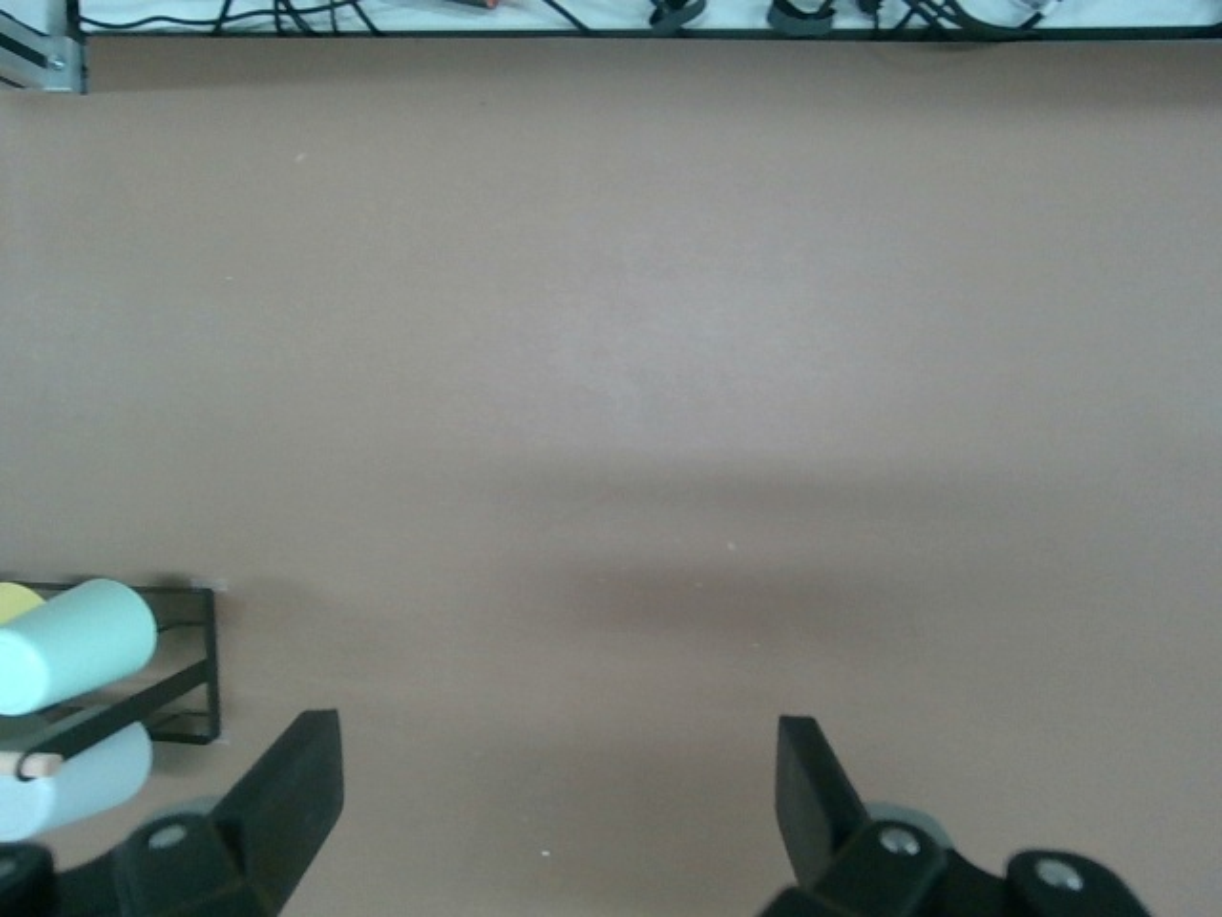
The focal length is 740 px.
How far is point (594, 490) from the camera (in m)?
0.575
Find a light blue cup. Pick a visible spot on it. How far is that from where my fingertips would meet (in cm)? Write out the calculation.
Where the fingertips would meet: at (567, 730), depth ≈ 16.4 cm
Light blue cup: at (83, 640), depth ≈ 48.3 cm
Ahead = object depth − fingertip depth = 48.3 − 16.4 = 31.9 cm
Right of the fingertips ≈ -34.1 cm
Down from the fingertips ≈ 5.9 cm
Total distance = √(ahead² + right² + down²) = √(31.9² + (-34.1)² + 5.9²) = 47.1 cm
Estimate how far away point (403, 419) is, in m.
0.584
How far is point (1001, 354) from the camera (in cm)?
53.6
